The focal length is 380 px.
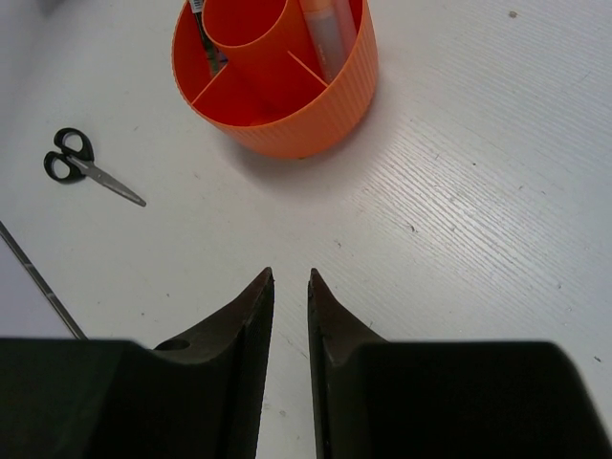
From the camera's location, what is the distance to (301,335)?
1.041ft

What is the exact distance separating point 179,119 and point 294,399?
29.8cm

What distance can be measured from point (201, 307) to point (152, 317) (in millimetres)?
57

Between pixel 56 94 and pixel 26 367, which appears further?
pixel 56 94

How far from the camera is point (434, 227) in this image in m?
0.29

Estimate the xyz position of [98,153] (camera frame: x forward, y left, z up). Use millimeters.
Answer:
(423, 236, 93)

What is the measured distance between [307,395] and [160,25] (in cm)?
42.0

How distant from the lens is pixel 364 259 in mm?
308

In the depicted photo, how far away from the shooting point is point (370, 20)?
0.820 ft

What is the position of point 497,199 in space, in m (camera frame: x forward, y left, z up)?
(0.282, -0.145, 0.027)

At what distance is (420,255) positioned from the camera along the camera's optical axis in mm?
294

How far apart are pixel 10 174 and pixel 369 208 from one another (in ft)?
1.50

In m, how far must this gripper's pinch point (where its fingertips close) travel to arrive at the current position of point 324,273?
0.17

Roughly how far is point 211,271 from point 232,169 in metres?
0.10

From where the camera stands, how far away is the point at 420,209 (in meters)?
0.30

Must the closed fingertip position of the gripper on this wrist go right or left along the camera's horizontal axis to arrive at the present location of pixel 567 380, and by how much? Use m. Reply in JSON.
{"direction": "right", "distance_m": 0.029}

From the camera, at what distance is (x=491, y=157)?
0.29 m

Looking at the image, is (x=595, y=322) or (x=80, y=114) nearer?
(x=595, y=322)

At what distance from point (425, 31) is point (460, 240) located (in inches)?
7.18

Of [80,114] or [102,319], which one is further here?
[80,114]

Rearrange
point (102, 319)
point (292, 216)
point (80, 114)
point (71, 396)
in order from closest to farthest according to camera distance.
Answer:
point (71, 396) < point (292, 216) < point (102, 319) < point (80, 114)

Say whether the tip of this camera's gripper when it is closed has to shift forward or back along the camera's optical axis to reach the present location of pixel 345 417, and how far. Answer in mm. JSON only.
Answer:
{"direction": "back", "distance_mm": 108}

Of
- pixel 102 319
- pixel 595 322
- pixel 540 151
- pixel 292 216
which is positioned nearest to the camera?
pixel 595 322

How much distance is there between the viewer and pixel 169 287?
0.37 meters

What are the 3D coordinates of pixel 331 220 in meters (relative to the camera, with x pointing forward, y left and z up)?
(0.322, -0.021, 0.013)

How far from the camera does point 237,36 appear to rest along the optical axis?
27.5 cm

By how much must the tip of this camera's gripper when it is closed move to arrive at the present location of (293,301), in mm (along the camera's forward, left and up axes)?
(174, 5, -41)
